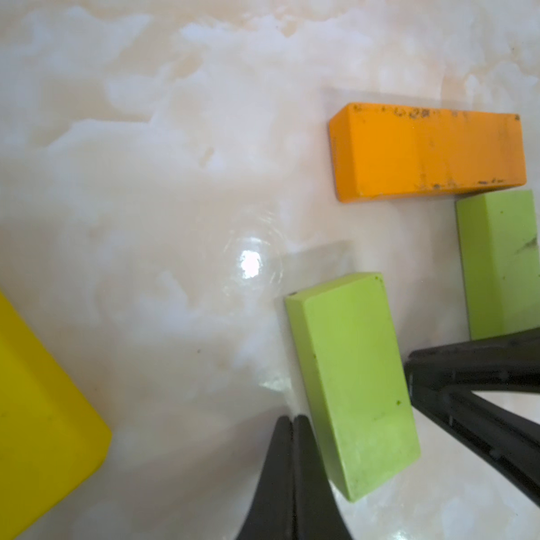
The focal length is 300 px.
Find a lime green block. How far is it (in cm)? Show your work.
Position in the image: (497, 229)
Edge pixels: (463, 267), (539, 259)
Size in the image = sqrt((539 - 463)^2 + (267 - 259)^2) = 76 px
True size: about 3.2 cm
Distance = focal length * true size / size in the image = 300 * 3.2 / 76 = 12.6 cm
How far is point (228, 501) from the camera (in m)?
0.091
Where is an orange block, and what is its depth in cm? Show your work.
Position in the image: (402, 150)
Edge pixels: (424, 108), (431, 194)
Size in the image = sqrt((431 - 424)^2 + (194 - 108)^2) = 86 px
True size: about 2.8 cm
Distance = focal length * true size / size in the image = 300 * 2.8 / 86 = 9.8 cm
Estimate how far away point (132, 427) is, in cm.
8.2
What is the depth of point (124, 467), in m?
0.081
